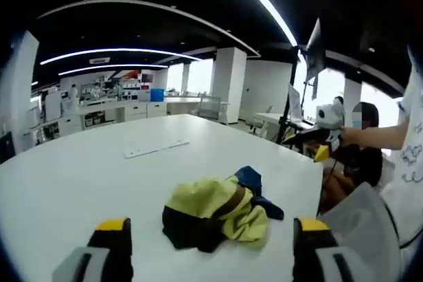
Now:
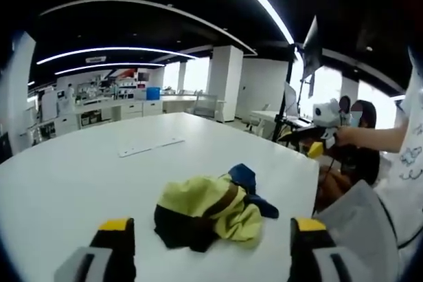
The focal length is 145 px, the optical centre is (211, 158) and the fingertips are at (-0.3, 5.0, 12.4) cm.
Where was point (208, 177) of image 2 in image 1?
[215, 179]
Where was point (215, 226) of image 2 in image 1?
[223, 227]
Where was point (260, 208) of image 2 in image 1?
[266, 210]
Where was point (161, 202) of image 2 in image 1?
[169, 203]
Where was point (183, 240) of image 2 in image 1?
[191, 241]
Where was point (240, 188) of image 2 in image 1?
[247, 189]
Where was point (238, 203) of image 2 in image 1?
[245, 205]
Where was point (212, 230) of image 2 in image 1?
[220, 231]
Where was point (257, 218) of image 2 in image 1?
[263, 219]
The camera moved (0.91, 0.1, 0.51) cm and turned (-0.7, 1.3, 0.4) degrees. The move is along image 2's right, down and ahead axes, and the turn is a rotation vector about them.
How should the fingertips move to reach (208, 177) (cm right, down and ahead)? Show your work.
Match in image 1: (215, 179)
Lens distortion: small
With the camera's turn undone = (215, 179) rotated by (0.7, -1.3, -0.4) degrees = (212, 177)
Parallax in x = 212 − 208 = 4 px, too small to triangulate
Depth by eye ≈ 28.4 cm
Right of the camera = (x − centre x) × depth ÷ focal length = (208 − 211) × 28.4 ÷ 145 = -0.6 cm
Down from the camera = (y − centre y) × depth ÷ focal length = (177 − 158) × 28.4 ÷ 145 = 3.7 cm
Offset = (right, down, depth) − fingertips = (-0.6, 3.7, 28.4) − (-0.3, 5.0, 12.4) = (-0.3, -1.3, 16.0) cm
Would the fingertips close on that exact spot? no
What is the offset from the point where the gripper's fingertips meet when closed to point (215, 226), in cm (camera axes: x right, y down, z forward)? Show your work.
Match in image 1: (223, 227)
Lens distortion: small
With the camera's turn undone = (223, 227) rotated by (0.7, -1.3, -0.4) degrees = (220, 225)
Parallax in x = 220 − 215 = 5 px, too small to triangulate
Depth by eye ≈ 23.6 cm
Right of the camera ≈ 0.7 cm
Down from the camera ≈ 12.0 cm
Offset = (right, down, depth) − fingertips = (0.7, 12.0, 23.6) − (-0.3, 5.0, 12.4) = (1.0, 7.0, 11.2) cm
Would the fingertips close on that exact spot? no
